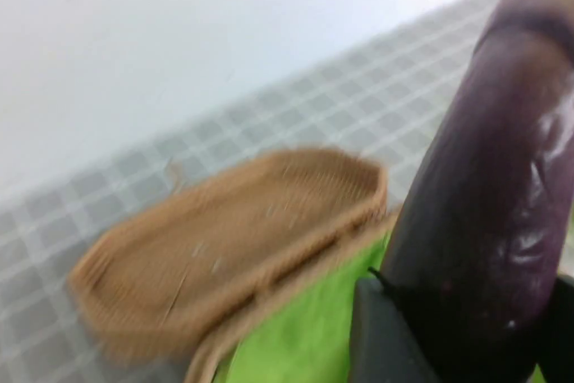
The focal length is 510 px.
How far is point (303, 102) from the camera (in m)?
0.646
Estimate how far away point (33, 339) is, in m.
0.436
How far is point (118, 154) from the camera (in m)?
0.585
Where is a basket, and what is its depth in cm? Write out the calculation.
Pixel: (199, 255)
Opposite edges: (90, 328), (363, 160)
Apparent size = √((363 − 90)² + (328 − 160)²) = 321 px
Real size ≈ 29.0 cm
Distance from the camera = focal length × real size ÷ apparent size = 510 × 29.0 ÷ 321 = 46.1 cm
